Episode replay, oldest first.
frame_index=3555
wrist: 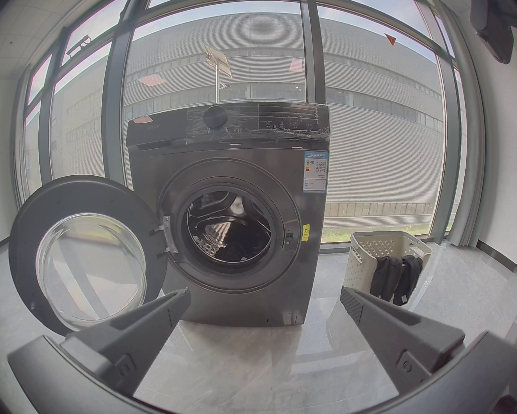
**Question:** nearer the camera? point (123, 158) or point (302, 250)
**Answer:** Point (302, 250)

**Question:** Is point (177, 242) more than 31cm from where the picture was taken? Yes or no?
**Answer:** Yes

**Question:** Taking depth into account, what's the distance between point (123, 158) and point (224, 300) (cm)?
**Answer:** 133.0cm

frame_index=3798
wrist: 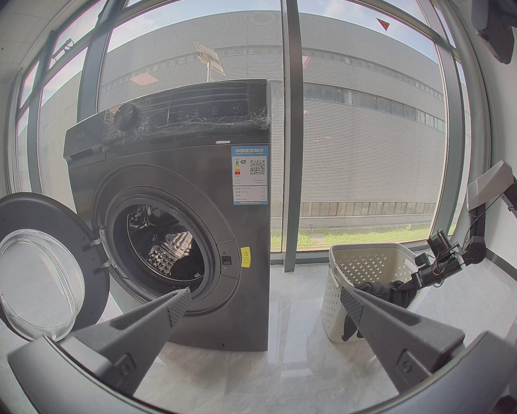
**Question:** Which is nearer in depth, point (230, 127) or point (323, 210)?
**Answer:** Point (230, 127)

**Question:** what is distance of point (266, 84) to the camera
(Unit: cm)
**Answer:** 24.8cm

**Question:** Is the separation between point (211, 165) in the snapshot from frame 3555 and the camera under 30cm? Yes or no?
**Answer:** No

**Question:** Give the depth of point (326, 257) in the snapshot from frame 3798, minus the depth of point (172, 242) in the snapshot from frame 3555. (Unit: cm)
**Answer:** 54.6cm

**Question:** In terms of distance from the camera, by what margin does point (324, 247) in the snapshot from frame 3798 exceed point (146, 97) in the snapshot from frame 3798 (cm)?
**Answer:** 83.8cm

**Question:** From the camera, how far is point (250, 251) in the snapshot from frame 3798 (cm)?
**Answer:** 34.3cm

